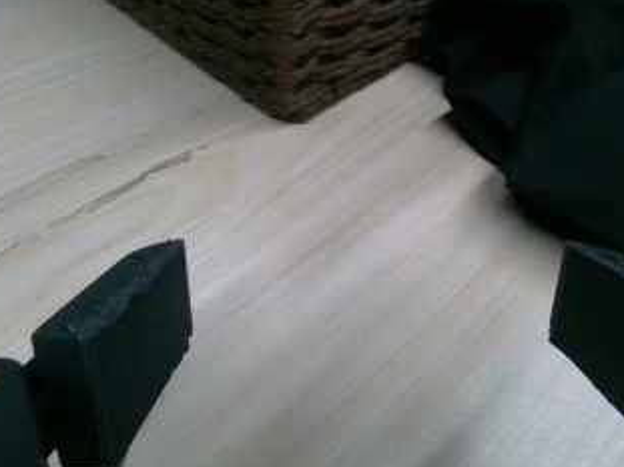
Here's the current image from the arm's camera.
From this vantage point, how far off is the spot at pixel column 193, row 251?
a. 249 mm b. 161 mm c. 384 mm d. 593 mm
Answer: b. 161 mm
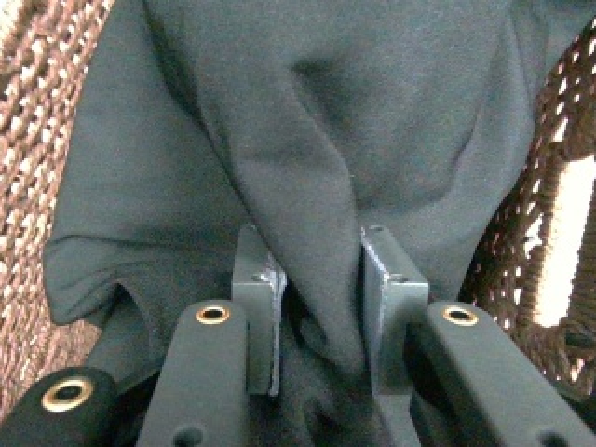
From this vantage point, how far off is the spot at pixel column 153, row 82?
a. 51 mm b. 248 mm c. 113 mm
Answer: c. 113 mm
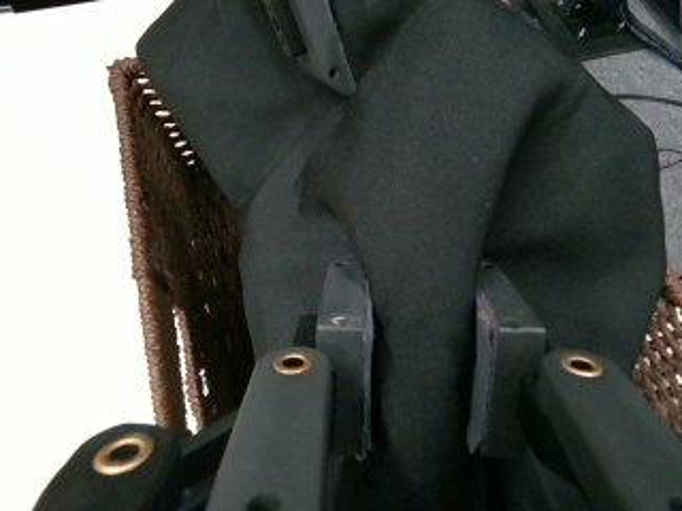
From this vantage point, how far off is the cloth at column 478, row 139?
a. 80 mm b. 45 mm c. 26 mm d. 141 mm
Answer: a. 80 mm
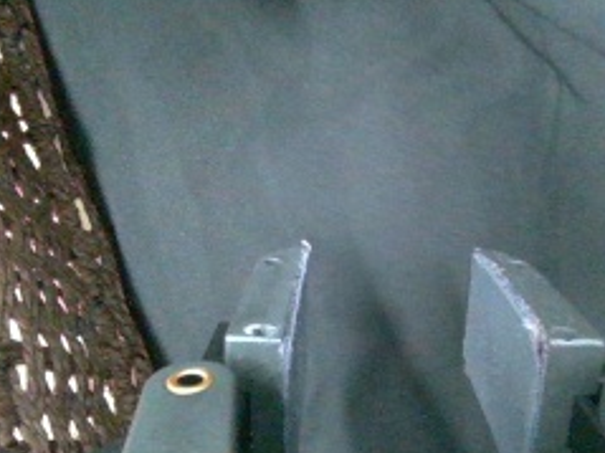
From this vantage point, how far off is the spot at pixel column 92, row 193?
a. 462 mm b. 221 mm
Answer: b. 221 mm
